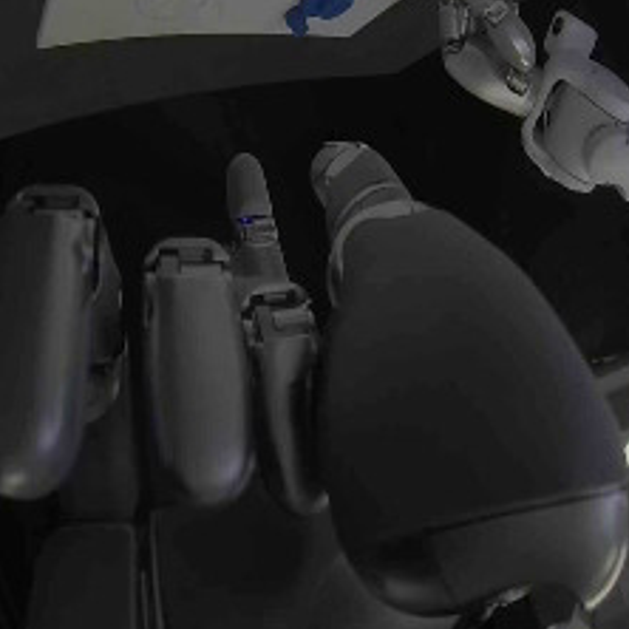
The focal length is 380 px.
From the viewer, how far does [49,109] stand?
277 mm

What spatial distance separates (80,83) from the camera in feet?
0.894

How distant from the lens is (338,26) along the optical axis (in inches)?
16.01

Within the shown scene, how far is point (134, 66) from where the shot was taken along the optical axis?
0.967 feet

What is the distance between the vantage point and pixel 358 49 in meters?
0.537

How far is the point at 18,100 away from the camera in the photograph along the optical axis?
0.776ft

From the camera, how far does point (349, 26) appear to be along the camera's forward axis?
1.389ft

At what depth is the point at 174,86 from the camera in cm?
37.3

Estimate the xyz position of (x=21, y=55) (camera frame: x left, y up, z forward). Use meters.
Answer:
(0.209, 0.133, 0.194)

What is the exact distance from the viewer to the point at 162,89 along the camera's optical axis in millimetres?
365
